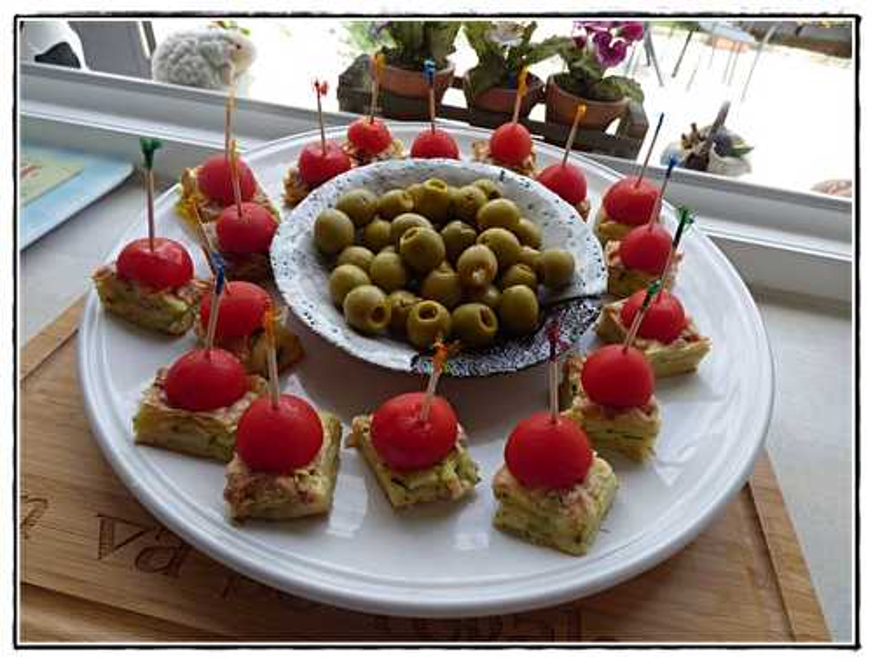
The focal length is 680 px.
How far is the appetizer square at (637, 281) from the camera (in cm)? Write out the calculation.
Edge pixels: (604, 255), (683, 255)
Physical span: about 3.9 cm
Span in pixels = 683 - 604 = 79 px
Depth = focal length * physical span / span in pixels = 680 * 3.9 / 79 = 33.6 cm
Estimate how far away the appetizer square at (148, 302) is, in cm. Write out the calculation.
Edge pixels: (93, 283), (201, 301)
Physical span: about 4.8 cm
Span in pixels = sqrt((201 - 93)^2 + (301 - 283)^2) = 109 px
Depth = focal length * physical span / span in pixels = 680 * 4.8 / 109 = 29.9 cm
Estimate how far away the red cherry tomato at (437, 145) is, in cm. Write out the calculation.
Edge pixels: (410, 149), (459, 150)
Physical span: about 2.8 cm
Span in pixels = sqrt((459 - 410)^2 + (150 - 149)^2) = 49 px
Depth = focal length * physical span / span in pixels = 680 * 2.8 / 49 = 38.9 cm
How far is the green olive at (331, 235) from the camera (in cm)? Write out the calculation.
Edge pixels: (332, 208), (332, 257)
Physical span: about 2.3 cm
Span in pixels = 257 - 208 = 49 px
Depth = focal length * physical span / span in pixels = 680 * 2.3 / 49 = 31.9 cm
